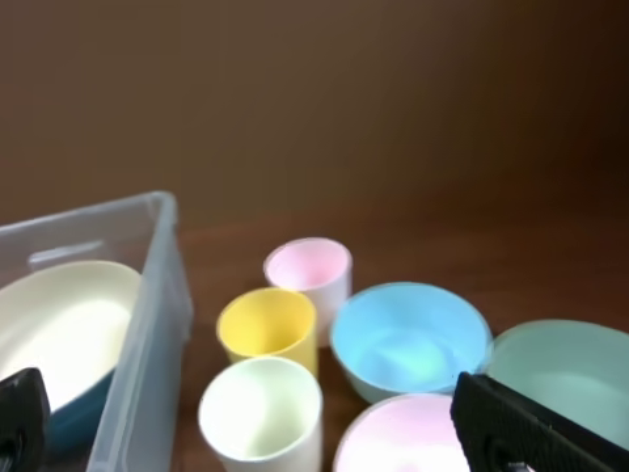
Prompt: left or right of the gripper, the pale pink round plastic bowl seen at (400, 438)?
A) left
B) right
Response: B)

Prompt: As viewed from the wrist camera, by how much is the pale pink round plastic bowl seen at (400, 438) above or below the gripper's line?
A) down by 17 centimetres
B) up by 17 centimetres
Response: A)

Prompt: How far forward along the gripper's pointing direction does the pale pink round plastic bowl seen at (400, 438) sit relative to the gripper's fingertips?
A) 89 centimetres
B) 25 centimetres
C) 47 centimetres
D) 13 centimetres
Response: D)

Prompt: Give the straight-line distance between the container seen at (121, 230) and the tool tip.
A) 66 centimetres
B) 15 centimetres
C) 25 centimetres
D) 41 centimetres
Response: D)

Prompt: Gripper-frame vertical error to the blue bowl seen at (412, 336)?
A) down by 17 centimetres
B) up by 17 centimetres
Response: A)

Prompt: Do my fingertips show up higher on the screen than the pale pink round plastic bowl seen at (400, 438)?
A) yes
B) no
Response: A)

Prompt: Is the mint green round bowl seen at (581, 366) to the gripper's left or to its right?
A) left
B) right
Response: B)

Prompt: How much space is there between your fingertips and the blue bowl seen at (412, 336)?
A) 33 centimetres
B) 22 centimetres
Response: A)

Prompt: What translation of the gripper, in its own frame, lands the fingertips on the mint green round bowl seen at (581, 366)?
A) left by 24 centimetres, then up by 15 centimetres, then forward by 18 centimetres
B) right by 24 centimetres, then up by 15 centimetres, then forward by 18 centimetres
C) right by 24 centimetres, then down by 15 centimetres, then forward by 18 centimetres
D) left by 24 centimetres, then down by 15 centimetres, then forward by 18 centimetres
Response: C)

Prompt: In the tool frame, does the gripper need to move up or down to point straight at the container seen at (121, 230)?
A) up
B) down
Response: B)

